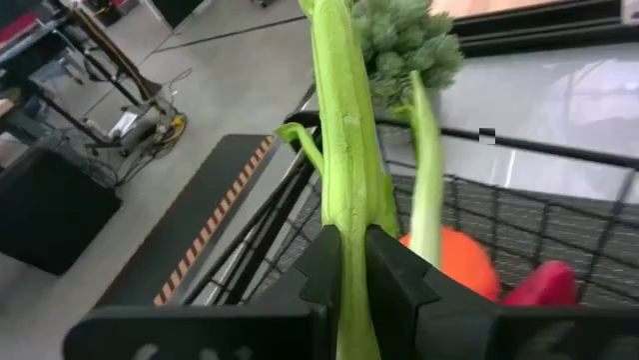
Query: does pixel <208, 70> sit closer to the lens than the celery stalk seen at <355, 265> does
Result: no
